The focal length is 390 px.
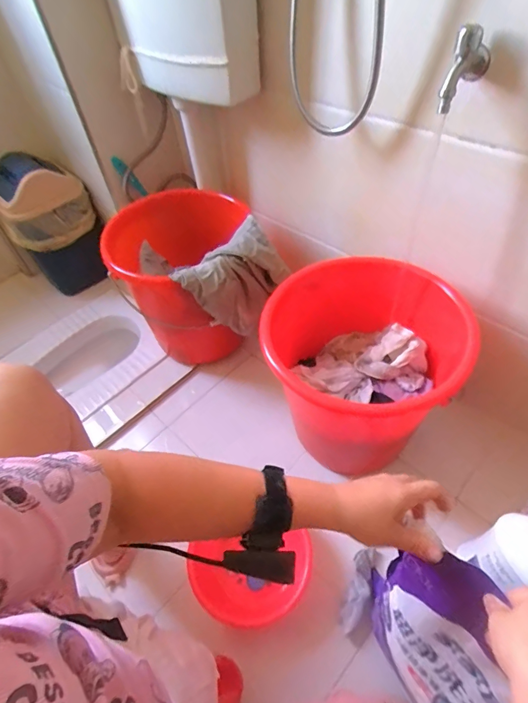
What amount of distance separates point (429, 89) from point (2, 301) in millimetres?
1294

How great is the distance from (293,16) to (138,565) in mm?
994

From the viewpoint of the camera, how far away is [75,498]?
29.0 centimetres

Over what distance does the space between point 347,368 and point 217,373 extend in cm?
39.4

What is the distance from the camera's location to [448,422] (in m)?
0.88

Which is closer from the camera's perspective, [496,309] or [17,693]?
[17,693]

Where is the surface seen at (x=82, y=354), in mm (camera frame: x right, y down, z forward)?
(-562, 10, 1221)

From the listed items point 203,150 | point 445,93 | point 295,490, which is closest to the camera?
point 295,490

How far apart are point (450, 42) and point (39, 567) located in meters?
0.76

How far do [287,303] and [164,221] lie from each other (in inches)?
16.74

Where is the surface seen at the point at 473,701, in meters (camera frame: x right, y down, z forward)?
(0.250, 0.418, 0.471)

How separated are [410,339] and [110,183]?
2.700ft

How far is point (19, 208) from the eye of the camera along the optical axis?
1.00 meters

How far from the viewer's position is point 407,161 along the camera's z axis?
67.5 cm

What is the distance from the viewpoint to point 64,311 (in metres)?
1.33

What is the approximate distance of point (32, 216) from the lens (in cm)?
104.6

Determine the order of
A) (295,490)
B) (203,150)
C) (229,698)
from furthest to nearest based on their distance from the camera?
(203,150), (229,698), (295,490)

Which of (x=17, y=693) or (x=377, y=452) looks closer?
(x=17, y=693)

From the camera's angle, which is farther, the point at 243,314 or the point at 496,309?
the point at 243,314

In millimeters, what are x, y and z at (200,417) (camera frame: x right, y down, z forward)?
(-163, 170, 1018)

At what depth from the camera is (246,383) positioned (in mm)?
1046

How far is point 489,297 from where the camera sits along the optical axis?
28.44 inches

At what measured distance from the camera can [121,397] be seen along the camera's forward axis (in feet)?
3.36
